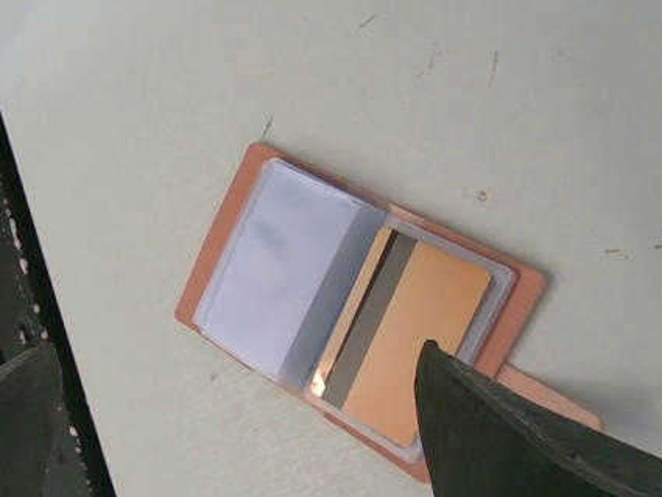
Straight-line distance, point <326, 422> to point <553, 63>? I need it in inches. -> 7.5
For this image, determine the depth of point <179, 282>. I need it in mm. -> 364
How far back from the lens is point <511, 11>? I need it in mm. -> 316
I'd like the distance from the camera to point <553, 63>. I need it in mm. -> 307
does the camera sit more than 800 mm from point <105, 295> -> No
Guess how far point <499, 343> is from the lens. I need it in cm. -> 29.4
